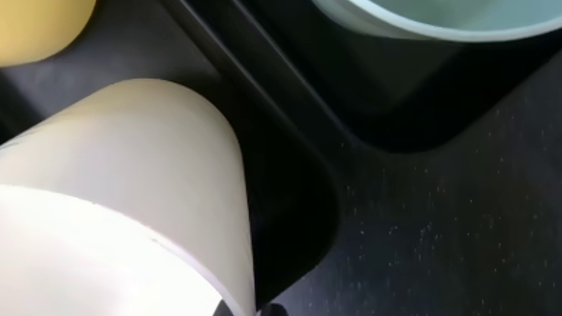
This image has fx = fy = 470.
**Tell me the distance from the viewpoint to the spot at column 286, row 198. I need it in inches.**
6.4 inches.

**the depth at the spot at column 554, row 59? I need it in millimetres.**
156 millimetres.

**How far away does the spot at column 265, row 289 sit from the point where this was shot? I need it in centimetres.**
16.5 centimetres.

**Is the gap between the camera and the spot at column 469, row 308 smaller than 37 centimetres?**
Yep.

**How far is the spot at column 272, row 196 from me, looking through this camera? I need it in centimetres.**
16.2 centimetres.

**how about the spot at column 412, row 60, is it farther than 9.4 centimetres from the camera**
Yep.

